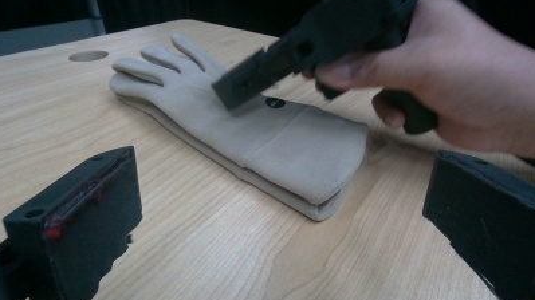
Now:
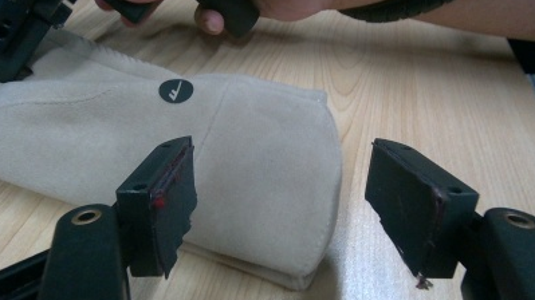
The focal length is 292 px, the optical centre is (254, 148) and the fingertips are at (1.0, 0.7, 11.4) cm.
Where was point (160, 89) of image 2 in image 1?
[266, 99]
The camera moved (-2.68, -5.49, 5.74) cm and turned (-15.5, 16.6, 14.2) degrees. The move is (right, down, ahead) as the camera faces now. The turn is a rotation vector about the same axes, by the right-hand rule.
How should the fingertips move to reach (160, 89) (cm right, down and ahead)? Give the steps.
Match in image 1: (266, 99)
Lens distortion: small
Without the rotation = (266, 99) rotated by (15.5, -16.6, -14.2) degrees = (152, 18)
Disparity in y = 18 − 89 = -71 px
Pixels from centre = 18 − 148 = -130 px
Depth = (focal length × move down − pixels from centre × move ahead) ÷ disparity = (292 × (-5.49) − (-130) × 5.74) ÷ (-71) = (-1603.08 − (-746.2)) ÷ (-71) = -856.88 ÷ (-71) = 12.1 cm
Right of the camera = (x − centre x) × depth ÷ focal length = (160 − 254) × 12.1 ÷ 292 = -3.9 cm
Down from the camera = (y − centre y) × depth ÷ focal length = (89 − 148) × 12.1 ÷ 292 = -2.4 cm
From the fingertips = (right, down, depth) − fingertips = (-3.9, -2.4, 12.1) − (1.0, 0.7, 11.4) = (-4.9, -3.1, 0.7) cm
Between the fingers? no
